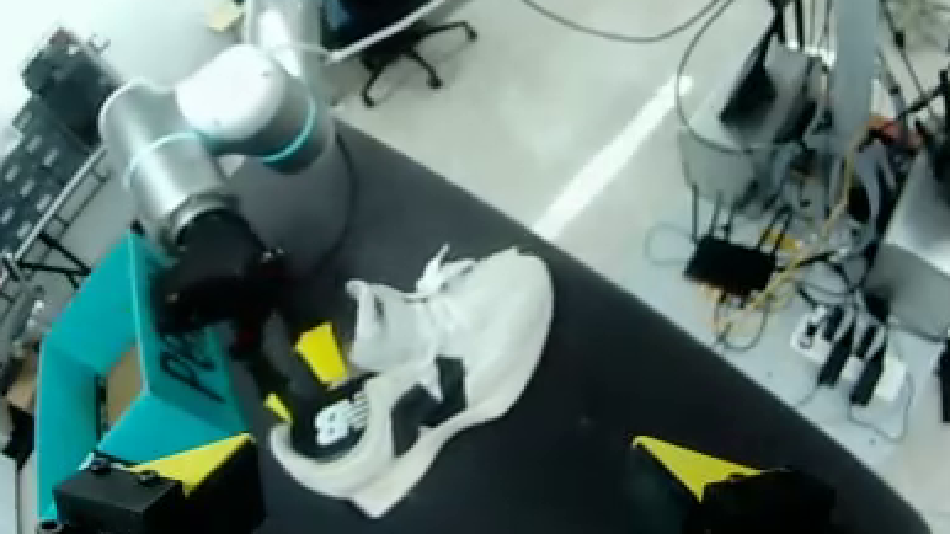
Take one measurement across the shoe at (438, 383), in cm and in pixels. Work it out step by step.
Actual span: about 13.7 cm
Opposite edges: (359, 333), (492, 417)
Apparent span = sqrt((492 - 359)^2 + (417 - 333)^2) = 157 px
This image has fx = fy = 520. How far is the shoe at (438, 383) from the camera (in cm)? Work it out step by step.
Distance from the camera = focal length * actual span / apparent span = 520 * 13.7 / 157 = 45.4 cm
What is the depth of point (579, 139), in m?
1.724
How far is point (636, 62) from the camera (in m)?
1.838
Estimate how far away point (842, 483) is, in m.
0.271
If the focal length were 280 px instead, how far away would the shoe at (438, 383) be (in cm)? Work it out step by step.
Distance from the camera = focal length * actual span / apparent span = 280 * 13.7 / 157 = 24.4 cm
